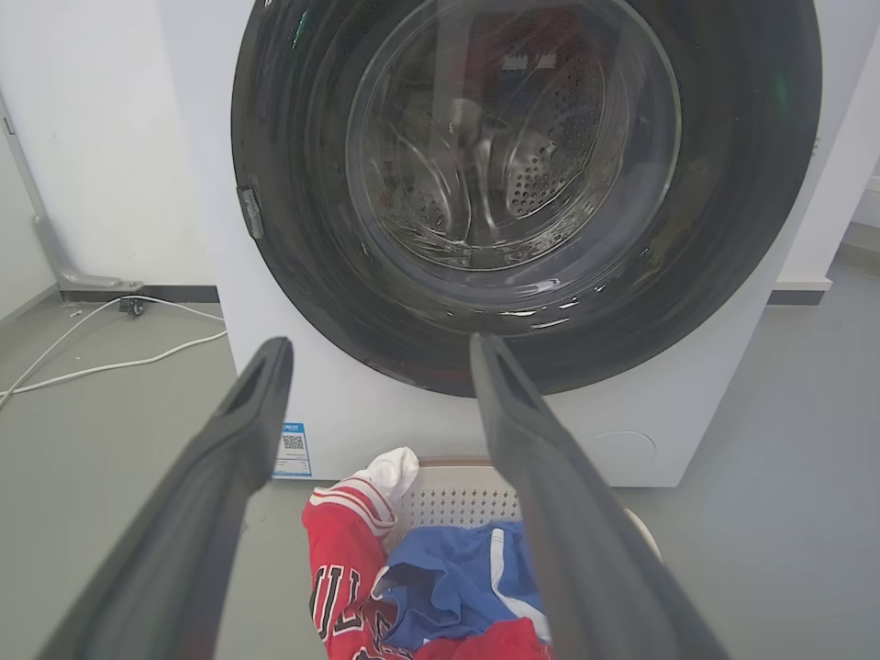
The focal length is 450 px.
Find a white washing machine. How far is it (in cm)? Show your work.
Location: (505, 168)
Opposite edges: (210, 243), (790, 243)
Size in the image = 790 − 210 = 580 px
Physical size ≈ 59.8 cm
Depth = focal length × physical size / size in the image = 450 × 59.8 / 580 = 46.4 cm
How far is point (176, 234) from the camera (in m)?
1.107
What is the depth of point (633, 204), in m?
0.456
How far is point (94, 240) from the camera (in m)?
1.125
